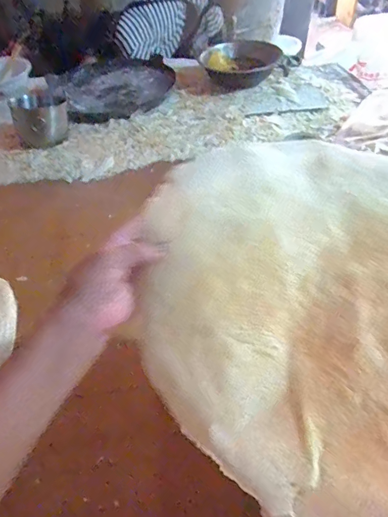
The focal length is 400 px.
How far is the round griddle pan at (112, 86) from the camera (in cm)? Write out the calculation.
Endpoints: (65, 98), (176, 78)
Actual size ≈ 34.4 cm
Apparent size = √((176 - 65)² + (98 - 78)²) = 113 px
Depth = focal length × actual size / apparent size = 400 × 34.4 / 113 = 121.8 cm
